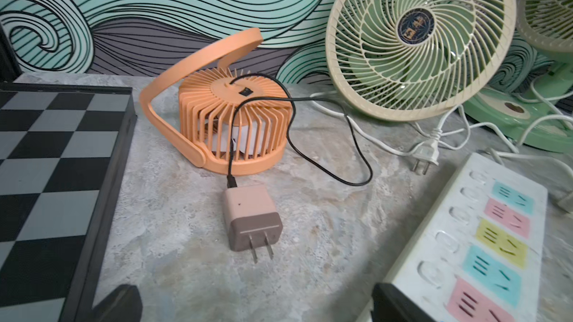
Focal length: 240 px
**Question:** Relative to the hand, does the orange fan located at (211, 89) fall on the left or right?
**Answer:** left

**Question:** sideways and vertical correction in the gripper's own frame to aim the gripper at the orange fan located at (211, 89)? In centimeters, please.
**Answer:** left 4.7 / up 3.3

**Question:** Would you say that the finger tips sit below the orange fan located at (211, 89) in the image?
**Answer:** yes

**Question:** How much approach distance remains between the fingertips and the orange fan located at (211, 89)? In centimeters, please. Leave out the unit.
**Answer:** 19.6

